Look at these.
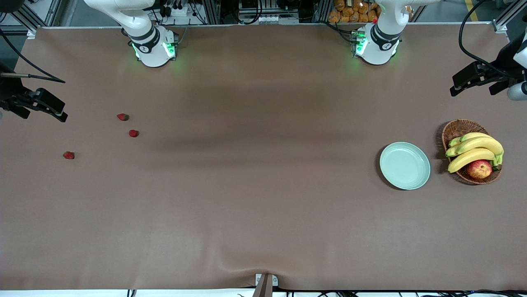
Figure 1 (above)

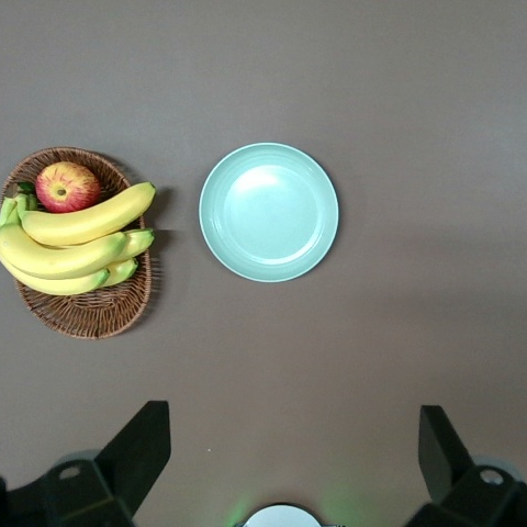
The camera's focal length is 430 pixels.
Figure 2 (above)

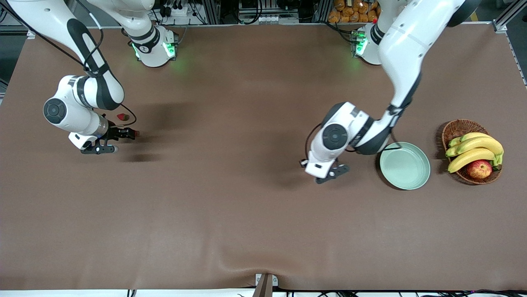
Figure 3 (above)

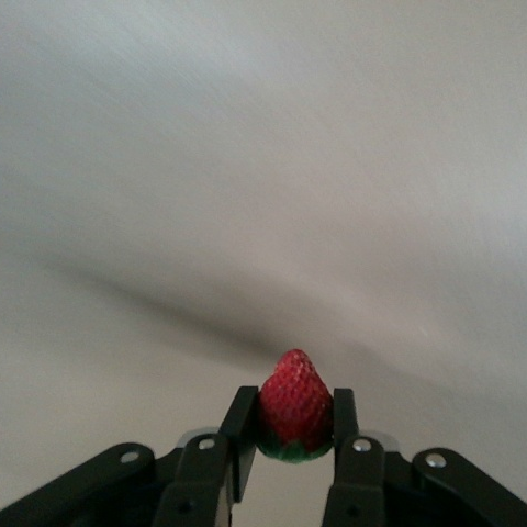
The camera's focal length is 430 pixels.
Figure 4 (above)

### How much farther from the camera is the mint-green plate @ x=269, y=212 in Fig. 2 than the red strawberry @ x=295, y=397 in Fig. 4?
0.479 m

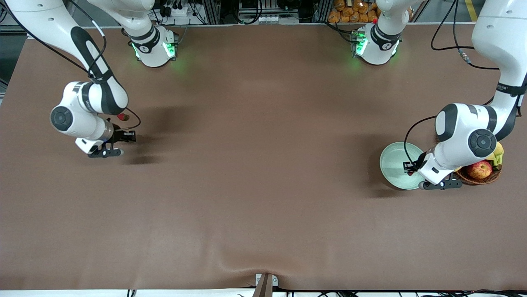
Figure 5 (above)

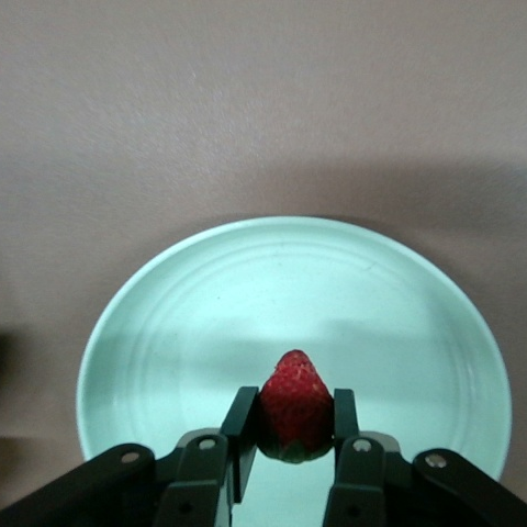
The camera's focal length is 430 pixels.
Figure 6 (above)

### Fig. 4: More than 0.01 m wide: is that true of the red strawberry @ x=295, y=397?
yes

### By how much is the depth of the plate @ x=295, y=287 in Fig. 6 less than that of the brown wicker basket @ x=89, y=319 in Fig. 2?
0.444 m

